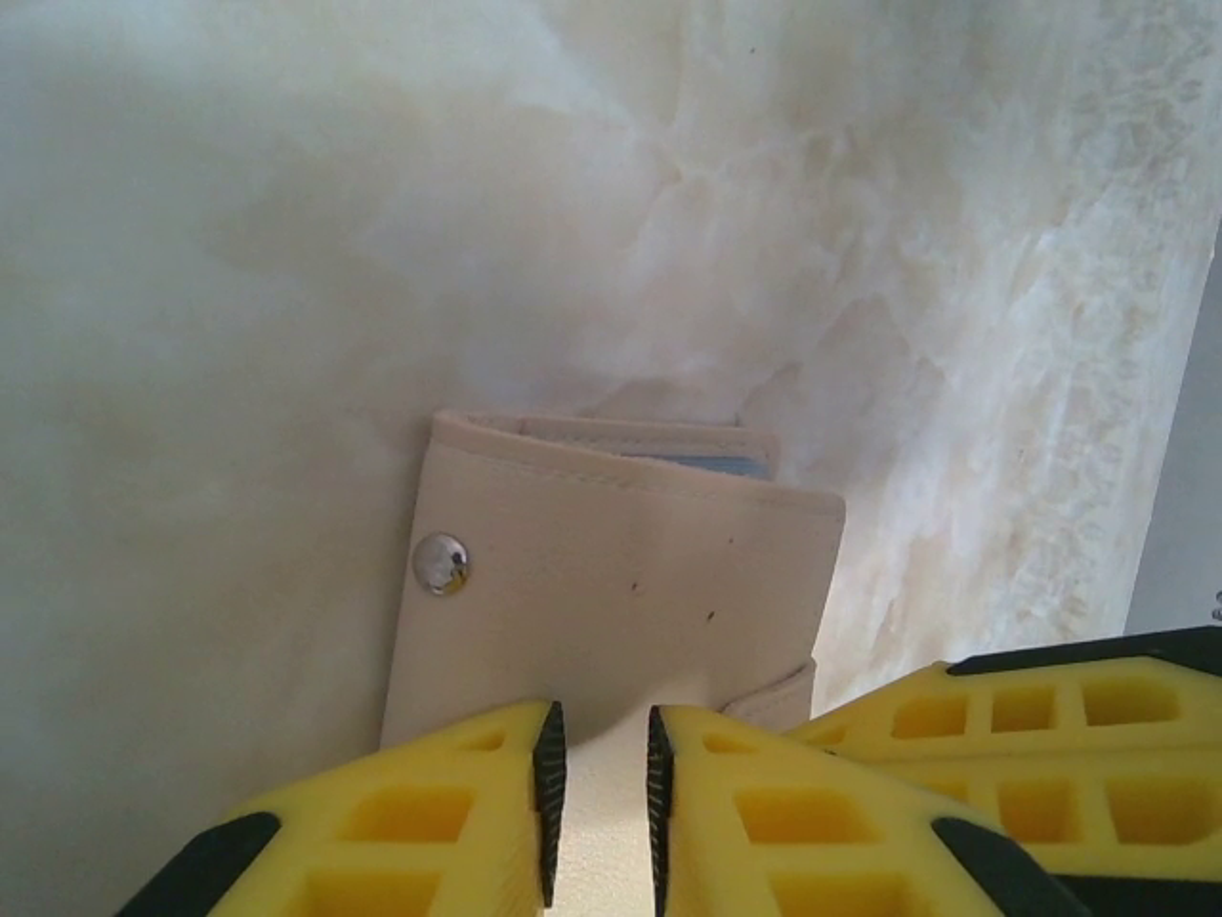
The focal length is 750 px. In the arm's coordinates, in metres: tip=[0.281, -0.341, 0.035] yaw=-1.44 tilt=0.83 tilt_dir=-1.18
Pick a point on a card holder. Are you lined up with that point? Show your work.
Card holder: at (611, 574)
Going straight down, the gripper lands at: (581, 725)
Error right in the image ≈ 0.005 m
Error up in the image ≈ 0.021 m
Image right, in the arm's axes = (cos(yaw), sin(yaw)) = (cos(-1.44), sin(-1.44)) = (0.130, -0.991)
Image up, in the arm's axes = (-sin(yaw), cos(yaw)) = (0.991, 0.130)
Move = error right * image right + error up * image up = 0.005 * (0.130, -0.991) + 0.021 * (0.991, 0.130) = (0.021, -0.002) m
Target = tip + move = (0.281, -0.341) + (0.021, -0.002) = (0.302, -0.343) m
Length of the move = sqrt(0.021^2 + (-0.002)^2) = 0.021 m
Lined up (within 0.02 m)? 0.021 >= 0.02, so no
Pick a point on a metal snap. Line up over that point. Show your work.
Metal snap: at (442, 562)
Going straight down, the gripper lands at: (581, 725)
Error right in the image ≈ -0.015 m
Error up in the image ≈ 0.025 m
Image right, in the arm's axes = (cos(yaw), sin(yaw)) = (cos(-1.44), sin(-1.44)) = (0.130, -0.991)
Image up, in the arm's axes = (-sin(yaw), cos(yaw)) = (0.991, 0.130)
Move = error right * image right + error up * image up = -0.015 * (0.130, -0.991) + 0.025 * (0.991, 0.130) = (0.023, 0.018) m
Target = tip + move = (0.281, -0.341) + (0.023, 0.018) = (0.304, -0.323) m
Length of the move = sqrt(0.023^2 + 0.018^2) = 0.029 m
Lined up before the move (within 0.02 m)? 0.029 >= 0.02, so no
